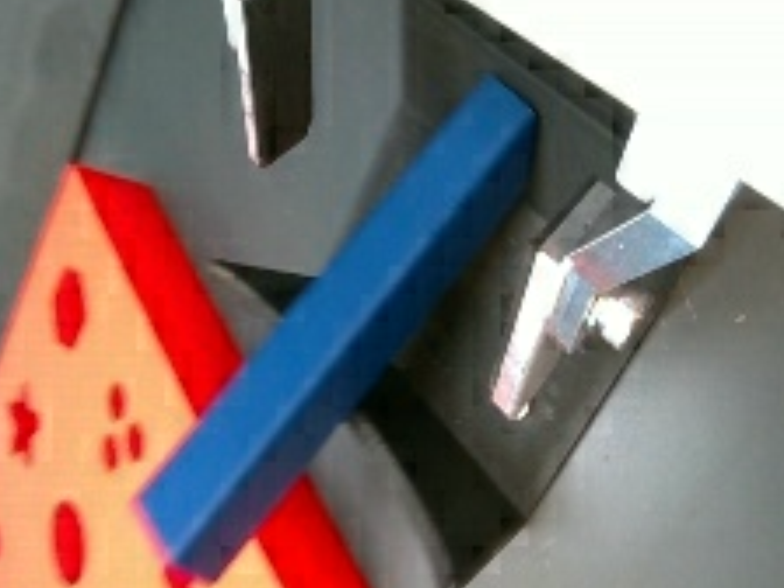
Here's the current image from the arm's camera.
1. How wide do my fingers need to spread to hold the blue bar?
3.3 cm.
